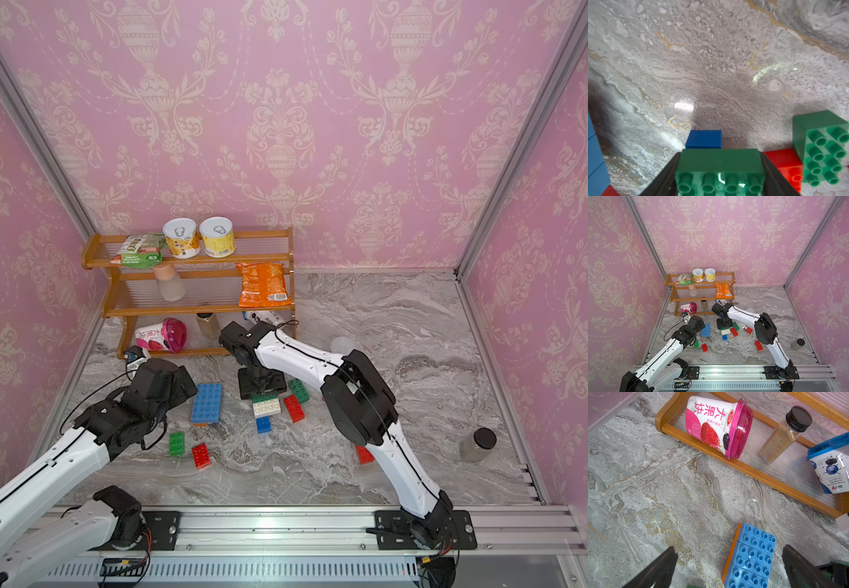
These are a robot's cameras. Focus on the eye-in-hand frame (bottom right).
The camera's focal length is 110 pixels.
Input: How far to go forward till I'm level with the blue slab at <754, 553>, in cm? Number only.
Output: 5.3
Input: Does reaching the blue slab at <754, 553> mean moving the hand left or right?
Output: right
